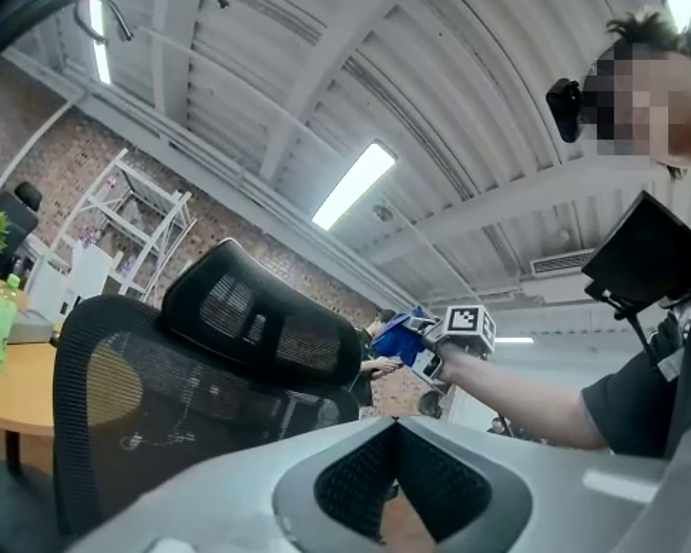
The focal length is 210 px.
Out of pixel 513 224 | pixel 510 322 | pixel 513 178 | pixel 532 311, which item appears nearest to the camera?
pixel 513 178

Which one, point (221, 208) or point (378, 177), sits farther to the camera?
point (221, 208)

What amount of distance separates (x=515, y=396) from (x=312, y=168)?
2.549 metres

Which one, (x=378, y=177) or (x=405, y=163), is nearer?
(x=378, y=177)

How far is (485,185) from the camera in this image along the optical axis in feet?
5.279

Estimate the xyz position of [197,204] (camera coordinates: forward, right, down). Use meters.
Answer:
(2.443, -1.809, -0.898)

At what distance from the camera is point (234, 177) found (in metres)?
2.411

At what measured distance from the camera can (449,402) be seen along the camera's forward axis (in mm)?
3686

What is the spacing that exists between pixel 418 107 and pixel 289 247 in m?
2.115

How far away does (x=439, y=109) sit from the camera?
130.9 cm

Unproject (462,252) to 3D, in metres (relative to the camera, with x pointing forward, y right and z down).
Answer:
(2.347, 1.380, -0.314)

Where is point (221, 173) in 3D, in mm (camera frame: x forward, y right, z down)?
(2411, -1494, -1242)

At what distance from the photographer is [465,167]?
62.09 inches

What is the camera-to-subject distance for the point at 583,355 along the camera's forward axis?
6.692 feet

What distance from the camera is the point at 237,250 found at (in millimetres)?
292

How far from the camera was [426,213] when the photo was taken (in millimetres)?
2195

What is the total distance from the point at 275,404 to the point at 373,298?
9.969 ft

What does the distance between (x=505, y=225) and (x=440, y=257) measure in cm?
73.3

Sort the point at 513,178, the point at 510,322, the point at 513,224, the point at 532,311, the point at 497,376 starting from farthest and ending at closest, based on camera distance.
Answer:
the point at 510,322
the point at 532,311
the point at 513,224
the point at 513,178
the point at 497,376

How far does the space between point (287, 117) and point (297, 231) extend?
1456mm

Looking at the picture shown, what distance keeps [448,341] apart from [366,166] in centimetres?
136.5

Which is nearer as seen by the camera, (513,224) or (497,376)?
(497,376)

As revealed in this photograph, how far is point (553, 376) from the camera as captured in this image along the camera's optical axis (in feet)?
7.678
